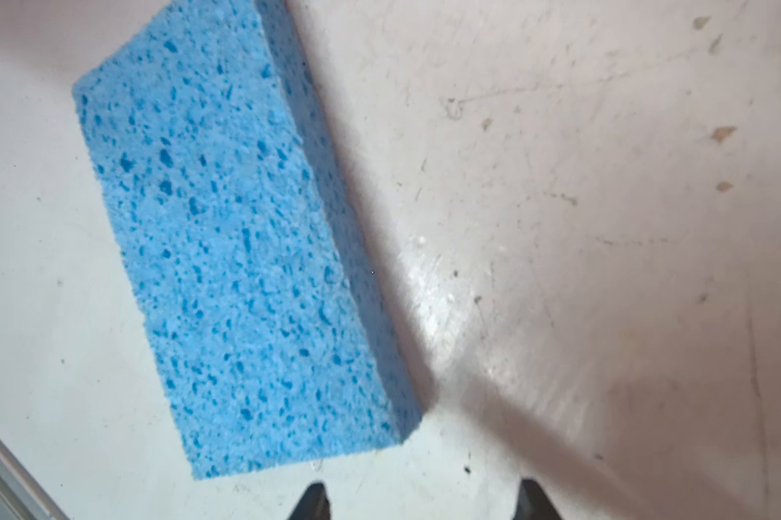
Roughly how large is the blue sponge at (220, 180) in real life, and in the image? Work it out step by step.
Actual span ≈ 11.8 cm
Edge pixels: (164, 9), (312, 459)
Span in the image = √((312 - 164)² + (459 - 9)²) = 474 px
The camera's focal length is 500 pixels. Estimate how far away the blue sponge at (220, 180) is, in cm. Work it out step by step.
Distance from the camera = focal length · actual span / span in the image = 500 · 11.8 / 474 = 12.4 cm
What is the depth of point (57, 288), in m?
0.189
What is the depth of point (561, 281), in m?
0.111
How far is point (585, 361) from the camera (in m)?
0.111
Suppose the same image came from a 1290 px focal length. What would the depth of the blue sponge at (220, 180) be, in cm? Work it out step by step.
Distance from the camera = focal length · actual span / span in the image = 1290 · 11.8 / 474 = 32.1 cm
